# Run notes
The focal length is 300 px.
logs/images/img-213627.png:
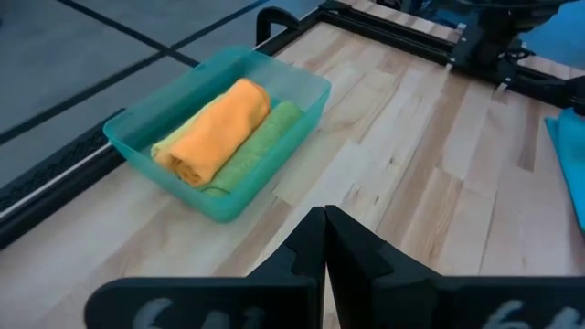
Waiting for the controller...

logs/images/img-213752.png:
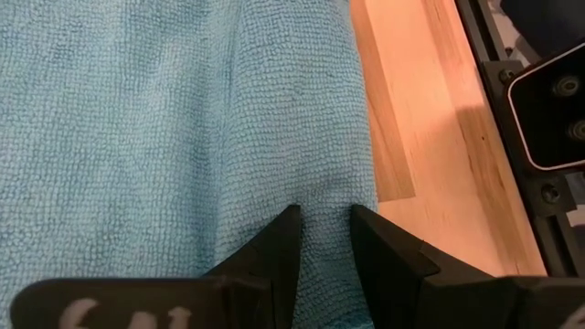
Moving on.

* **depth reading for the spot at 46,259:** 9 centimetres
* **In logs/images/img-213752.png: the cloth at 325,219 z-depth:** 11 centimetres
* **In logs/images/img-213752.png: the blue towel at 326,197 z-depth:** 11 centimetres
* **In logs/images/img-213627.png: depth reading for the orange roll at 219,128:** 35 centimetres
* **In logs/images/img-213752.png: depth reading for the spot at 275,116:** 11 centimetres
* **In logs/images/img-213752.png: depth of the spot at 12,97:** 10 centimetres
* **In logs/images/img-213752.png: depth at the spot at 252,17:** 11 centimetres
